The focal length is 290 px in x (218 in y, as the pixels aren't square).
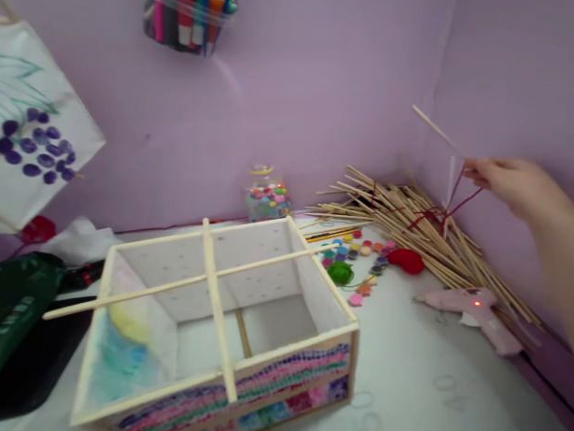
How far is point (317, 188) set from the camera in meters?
0.62

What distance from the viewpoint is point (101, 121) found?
547 mm

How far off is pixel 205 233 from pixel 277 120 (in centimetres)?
30.8

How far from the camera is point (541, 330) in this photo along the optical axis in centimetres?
35.6

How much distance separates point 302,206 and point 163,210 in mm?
268

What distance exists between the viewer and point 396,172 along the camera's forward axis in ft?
1.93

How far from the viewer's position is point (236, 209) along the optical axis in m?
0.59

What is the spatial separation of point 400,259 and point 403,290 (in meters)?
0.07

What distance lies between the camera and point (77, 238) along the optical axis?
0.63m

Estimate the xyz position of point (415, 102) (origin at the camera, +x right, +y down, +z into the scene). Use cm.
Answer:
(23.5, -27.7, 47.8)

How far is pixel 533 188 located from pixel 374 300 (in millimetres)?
300

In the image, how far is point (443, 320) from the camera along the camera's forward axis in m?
0.39

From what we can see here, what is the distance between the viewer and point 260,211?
0.55 meters

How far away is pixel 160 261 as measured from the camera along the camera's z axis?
372 millimetres

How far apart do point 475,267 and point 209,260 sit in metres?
0.41

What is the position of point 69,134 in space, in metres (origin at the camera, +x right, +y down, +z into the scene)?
(-0.248, -0.130, 0.398)

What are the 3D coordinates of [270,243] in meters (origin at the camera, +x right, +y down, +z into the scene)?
(-0.015, 0.045, 0.381)

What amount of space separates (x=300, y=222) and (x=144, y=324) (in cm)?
35.5
